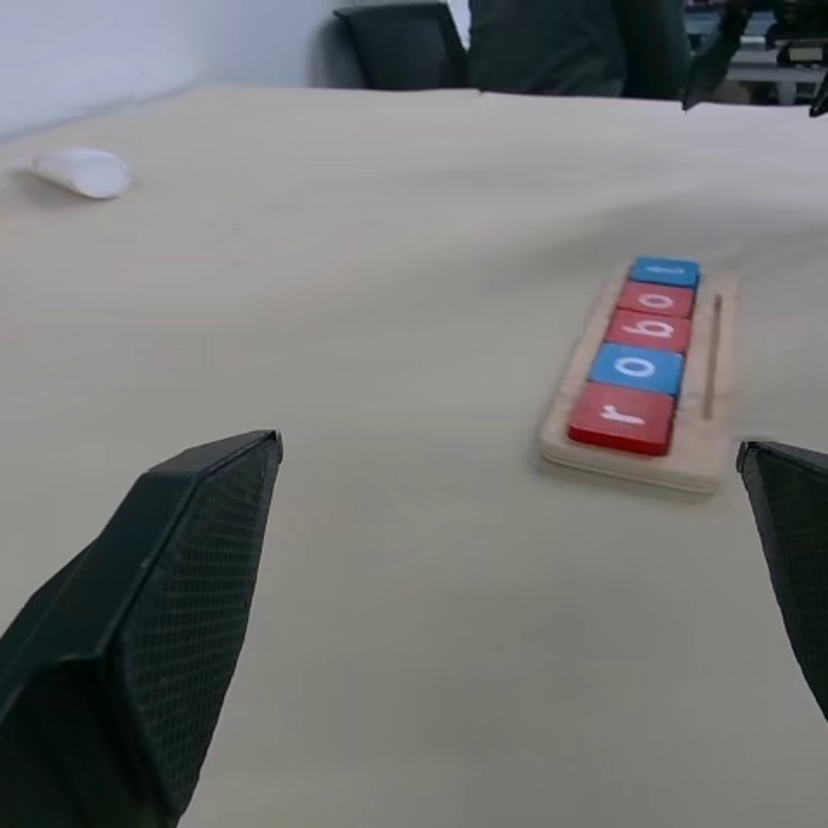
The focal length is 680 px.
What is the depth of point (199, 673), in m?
0.071
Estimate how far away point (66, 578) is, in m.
0.062
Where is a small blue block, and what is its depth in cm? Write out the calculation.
Location: (663, 271)
Opposite edges: (632, 267), (699, 276)
Size in the image = √((699 − 632)² + (276 − 267)²) = 68 px
True size ≈ 3.3 cm
Distance from the camera = focal length × true size / size in the image = 680 × 3.3 / 68 = 33.0 cm
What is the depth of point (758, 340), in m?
0.285
